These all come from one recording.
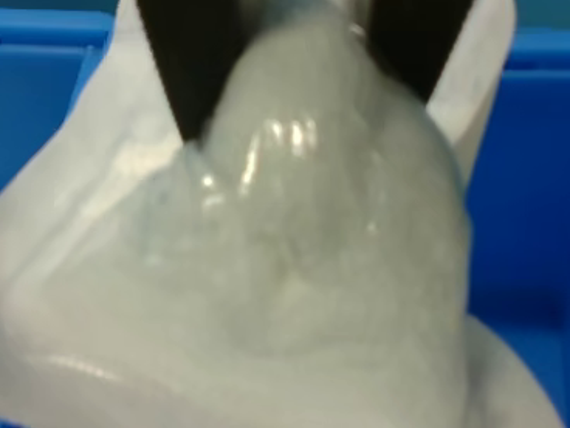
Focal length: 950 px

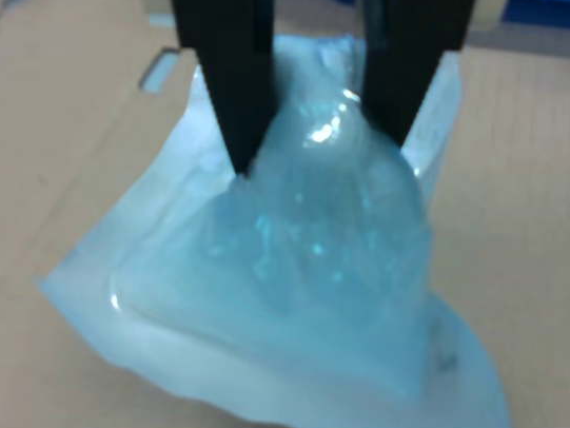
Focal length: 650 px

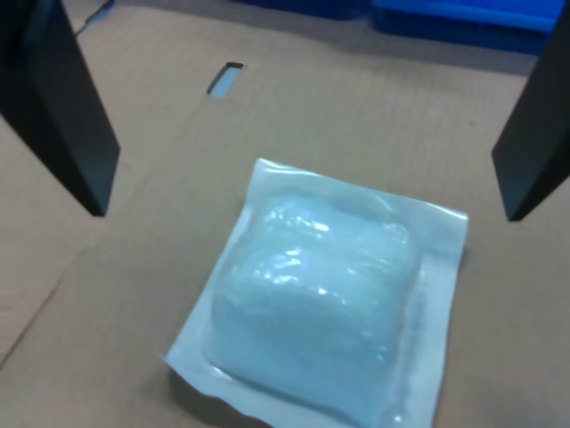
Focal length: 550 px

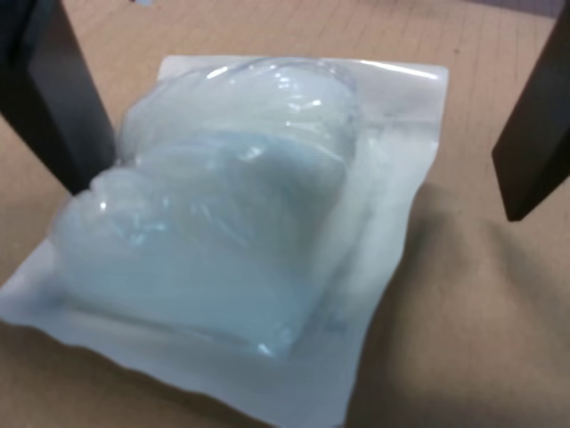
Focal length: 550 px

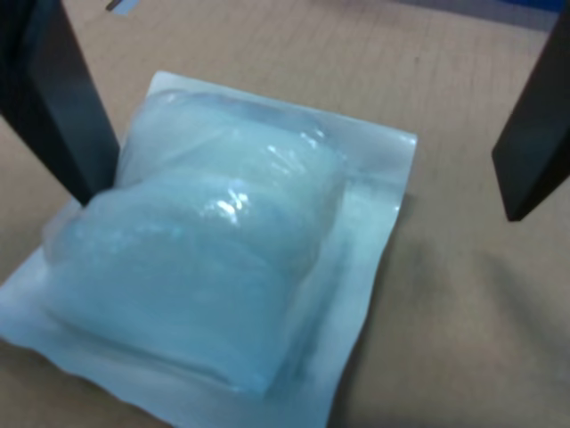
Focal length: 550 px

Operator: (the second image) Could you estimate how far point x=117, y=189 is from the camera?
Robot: 215 millimeters
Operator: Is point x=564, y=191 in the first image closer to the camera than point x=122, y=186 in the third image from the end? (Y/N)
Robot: N
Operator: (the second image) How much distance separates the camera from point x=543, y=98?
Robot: 239 millimeters
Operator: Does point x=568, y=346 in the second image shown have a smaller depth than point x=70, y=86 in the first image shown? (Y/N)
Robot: Y
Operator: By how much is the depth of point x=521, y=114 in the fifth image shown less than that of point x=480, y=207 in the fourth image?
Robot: 24 millimeters
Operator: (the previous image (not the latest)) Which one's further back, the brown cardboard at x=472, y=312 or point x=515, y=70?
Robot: point x=515, y=70
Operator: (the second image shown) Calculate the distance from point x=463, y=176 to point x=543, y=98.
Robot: 53 millimeters
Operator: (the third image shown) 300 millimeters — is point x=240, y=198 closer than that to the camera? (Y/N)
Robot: Y
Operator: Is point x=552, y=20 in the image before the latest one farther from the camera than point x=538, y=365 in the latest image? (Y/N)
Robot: Y
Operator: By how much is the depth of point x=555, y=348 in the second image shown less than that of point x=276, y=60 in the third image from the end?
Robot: 86 millimeters
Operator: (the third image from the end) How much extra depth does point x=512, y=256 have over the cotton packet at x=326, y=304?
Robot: 49 millimeters
